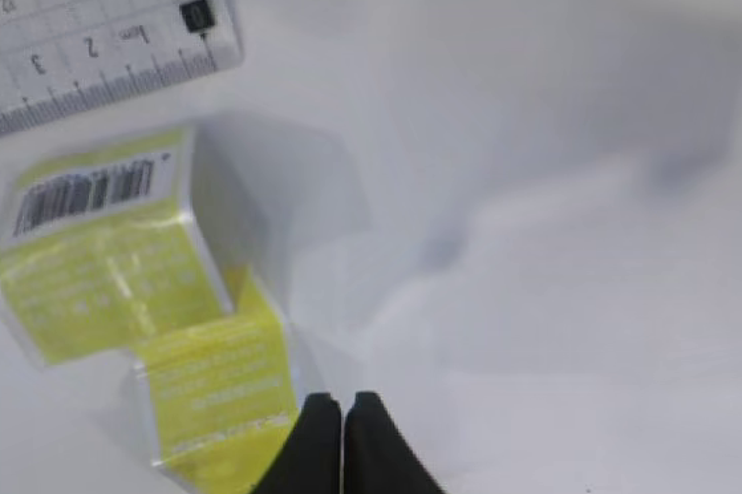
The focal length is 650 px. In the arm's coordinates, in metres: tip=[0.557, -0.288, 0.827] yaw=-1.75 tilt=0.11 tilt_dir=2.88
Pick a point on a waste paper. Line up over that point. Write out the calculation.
Waste paper: at (141, 315)
Going straight down, the gripper lands at: (336, 318)
Offset right in the picture ≈ -0.033 m
Offset up in the picture ≈ 0.021 m
Picture right, in the arm's axes = (cos(yaw), sin(yaw)) = (cos(-1.75), sin(-1.75)) = (-0.178, -0.984)
Picture up, in the arm's axes = (-sin(yaw), cos(yaw)) = (0.984, -0.178)
Move = offset right × picture right + offset up × picture up = -0.033 × (-0.178, -0.984) + 0.021 × (0.984, -0.178) = (0.027, 0.029) m
Target = tip + move = (0.557, -0.288) + (0.027, 0.029) = (0.584, -0.259) m
Distance to move = √(0.027² + 0.029²) = 0.040 m
Lined up before the move (within 0.02 m)? 0.040 ≥ 0.02, so no
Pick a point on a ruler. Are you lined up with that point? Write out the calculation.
Ruler: at (63, 55)
Going straight down, the gripper lands at: (336, 318)
Offset right in the picture ≈ -0.050 m
Offset up in the picture ≈ 0.057 m
Picture right, in the arm's axes = (cos(yaw), sin(yaw)) = (cos(-1.75), sin(-1.75)) = (-0.178, -0.984)
Picture up, in the arm's axes = (-sin(yaw), cos(yaw)) = (0.984, -0.178)
Move = offset right × picture right + offset up × picture up = -0.050 × (-0.178, -0.984) + 0.057 × (0.984, -0.178) = (0.065, 0.039) m
Target = tip + move = (0.557, -0.288) + (0.065, 0.039) = (0.622, -0.249) m
Distance to move = √(0.065² + 0.039²) = 0.076 m
Lined up (within 0.02 m)? 0.076 ≥ 0.02, so no
